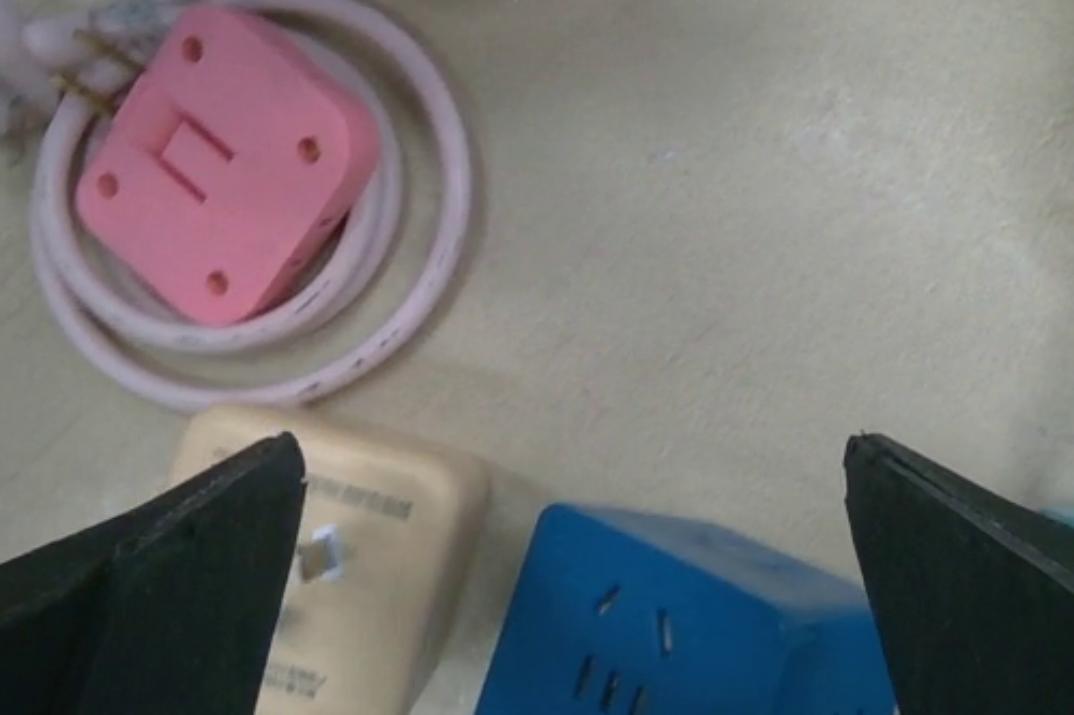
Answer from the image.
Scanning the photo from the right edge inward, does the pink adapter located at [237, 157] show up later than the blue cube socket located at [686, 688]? yes
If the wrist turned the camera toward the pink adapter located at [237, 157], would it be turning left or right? left
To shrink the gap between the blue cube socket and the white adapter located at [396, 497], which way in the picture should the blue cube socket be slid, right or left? left
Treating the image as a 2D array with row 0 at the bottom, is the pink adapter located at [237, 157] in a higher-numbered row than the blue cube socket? yes
